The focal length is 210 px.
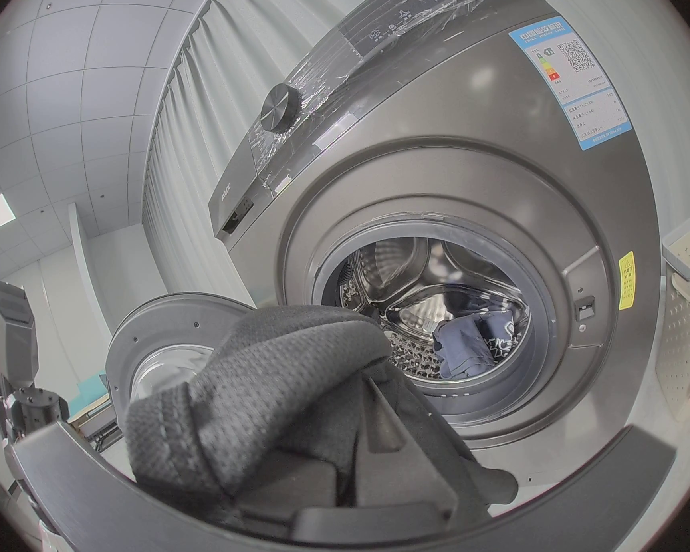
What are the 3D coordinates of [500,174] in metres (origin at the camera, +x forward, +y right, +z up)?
(0.133, 0.127, 0.080)

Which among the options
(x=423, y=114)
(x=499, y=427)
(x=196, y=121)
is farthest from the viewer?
(x=196, y=121)

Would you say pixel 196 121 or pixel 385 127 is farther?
pixel 196 121

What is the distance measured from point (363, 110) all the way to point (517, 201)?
15.7 centimetres

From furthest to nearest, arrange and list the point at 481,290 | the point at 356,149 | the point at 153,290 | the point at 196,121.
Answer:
the point at 153,290 > the point at 196,121 > the point at 481,290 > the point at 356,149

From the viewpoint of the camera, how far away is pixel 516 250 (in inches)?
5.80

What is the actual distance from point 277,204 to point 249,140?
11.1 centimetres

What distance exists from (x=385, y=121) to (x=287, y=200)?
15.1 cm

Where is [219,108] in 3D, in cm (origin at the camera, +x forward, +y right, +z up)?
(89.3, -76.2, 100.3)

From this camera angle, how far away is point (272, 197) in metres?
0.26

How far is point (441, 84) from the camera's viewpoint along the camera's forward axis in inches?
4.62

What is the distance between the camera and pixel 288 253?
0.30 metres

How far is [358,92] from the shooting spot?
14.9cm

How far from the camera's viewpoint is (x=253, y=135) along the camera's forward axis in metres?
0.24

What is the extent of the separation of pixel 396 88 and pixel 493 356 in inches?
19.85

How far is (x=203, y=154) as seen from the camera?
1104mm

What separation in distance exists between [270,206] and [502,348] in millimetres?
540

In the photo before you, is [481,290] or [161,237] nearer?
[481,290]

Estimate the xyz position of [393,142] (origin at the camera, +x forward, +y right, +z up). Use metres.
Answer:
(0.161, 0.044, 0.119)

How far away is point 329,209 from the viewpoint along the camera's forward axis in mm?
237

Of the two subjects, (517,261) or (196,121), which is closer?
(517,261)

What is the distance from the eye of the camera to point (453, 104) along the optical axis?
0.12m

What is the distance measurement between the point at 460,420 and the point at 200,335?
0.42 m
